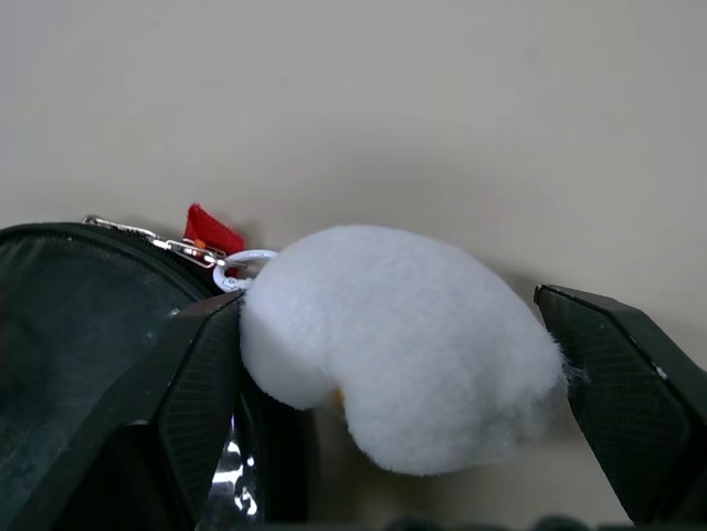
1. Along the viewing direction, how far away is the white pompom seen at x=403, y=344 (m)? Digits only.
0.073
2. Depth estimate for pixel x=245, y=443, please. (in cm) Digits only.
9.8
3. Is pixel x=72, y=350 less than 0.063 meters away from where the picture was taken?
no
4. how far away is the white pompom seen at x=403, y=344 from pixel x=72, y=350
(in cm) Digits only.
9.3
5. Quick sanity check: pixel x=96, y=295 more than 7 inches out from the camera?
no
